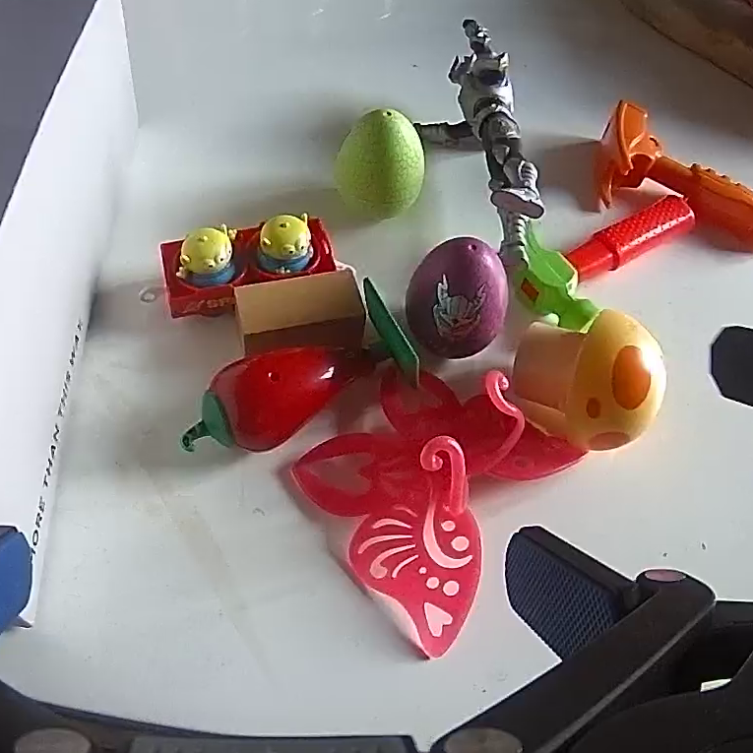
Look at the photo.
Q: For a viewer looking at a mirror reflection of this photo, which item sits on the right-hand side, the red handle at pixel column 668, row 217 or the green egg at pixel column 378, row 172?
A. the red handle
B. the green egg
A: B
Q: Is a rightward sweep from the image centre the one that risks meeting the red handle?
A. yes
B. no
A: A
